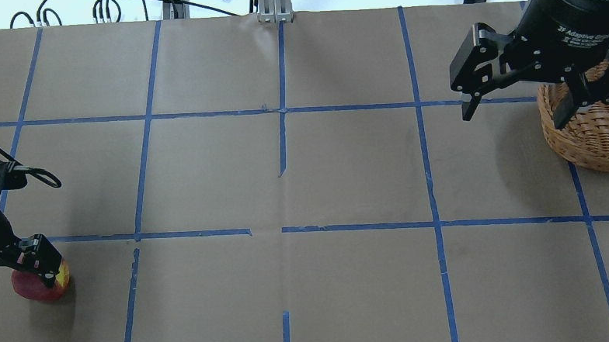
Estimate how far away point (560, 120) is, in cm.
53.8
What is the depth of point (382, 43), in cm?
103.5
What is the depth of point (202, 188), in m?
0.93
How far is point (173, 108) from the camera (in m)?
1.00
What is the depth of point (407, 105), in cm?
97.6
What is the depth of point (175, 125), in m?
0.98
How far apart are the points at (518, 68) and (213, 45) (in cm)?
70.4
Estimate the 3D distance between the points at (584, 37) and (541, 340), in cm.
51.2
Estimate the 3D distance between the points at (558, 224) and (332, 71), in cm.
47.3
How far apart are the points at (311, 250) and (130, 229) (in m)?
0.30
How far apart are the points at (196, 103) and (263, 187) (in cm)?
21.9
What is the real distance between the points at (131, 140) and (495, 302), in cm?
66.9
